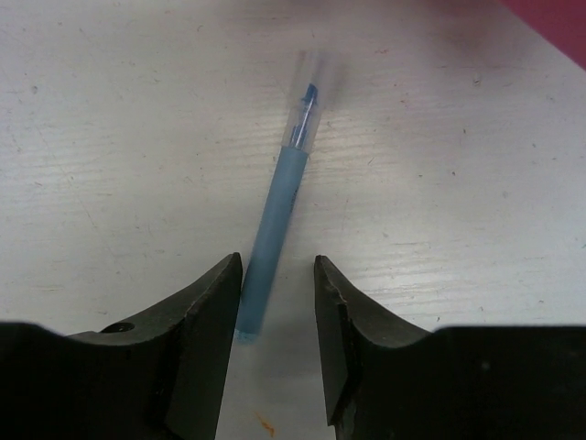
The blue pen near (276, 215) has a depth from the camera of 5.8 in.
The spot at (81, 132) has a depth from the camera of 5.8 in.
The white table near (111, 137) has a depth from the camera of 5.8 in.
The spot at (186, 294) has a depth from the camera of 3.9 in.
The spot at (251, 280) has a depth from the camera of 5.8 in.
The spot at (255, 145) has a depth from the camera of 5.8 in.
